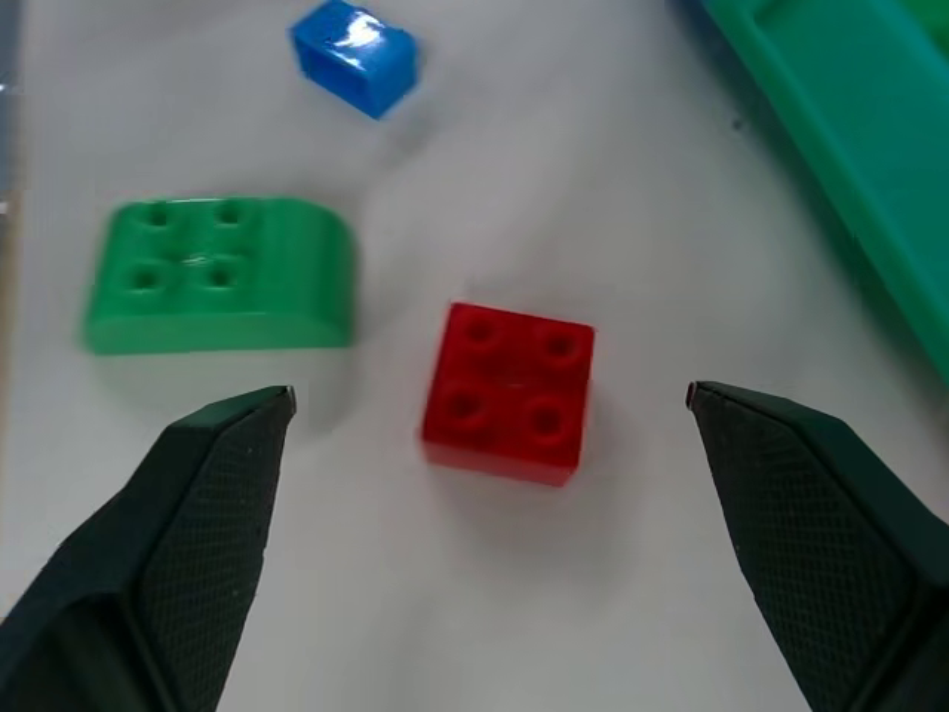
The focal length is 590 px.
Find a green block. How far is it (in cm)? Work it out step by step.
Location: (229, 273)
Edges: (96, 278), (354, 269)
Size in the image = √((354 − 96)² + (278 − 269)²) = 258 px
Physical size ≈ 5.8 cm
Depth = focal length × physical size / size in the image = 590 × 5.8 / 258 = 13.3 cm
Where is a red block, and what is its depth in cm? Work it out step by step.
Location: (506, 408)
Edges: (433, 381), (585, 408)
Size in the image = √((585 − 433)² + (408 − 381)²) = 154 px
Physical size ≈ 3.2 cm
Depth = focal length × physical size / size in the image = 590 × 3.2 / 154 = 12.3 cm
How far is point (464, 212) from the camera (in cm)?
16.2
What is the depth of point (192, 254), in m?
0.132
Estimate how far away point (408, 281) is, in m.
0.153
